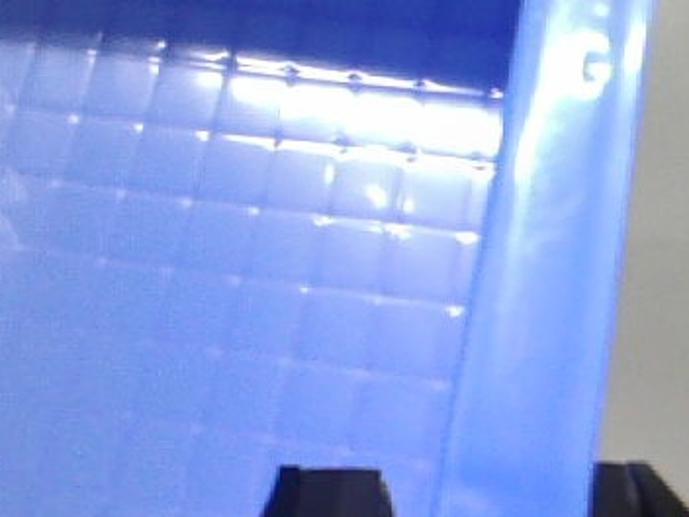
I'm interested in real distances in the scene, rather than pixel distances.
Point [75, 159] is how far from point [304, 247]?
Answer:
0.080 metres
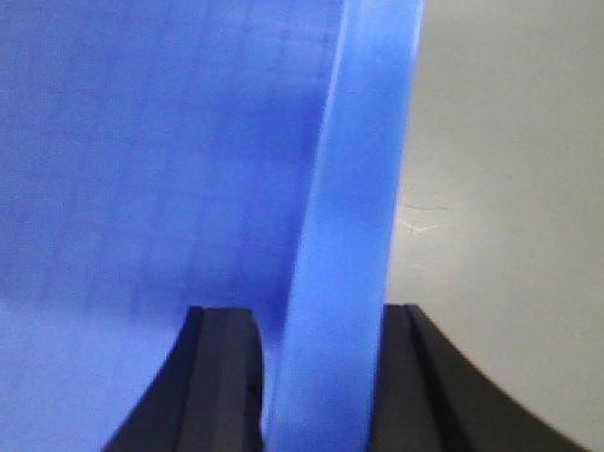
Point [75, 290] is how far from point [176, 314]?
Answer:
0.046 metres
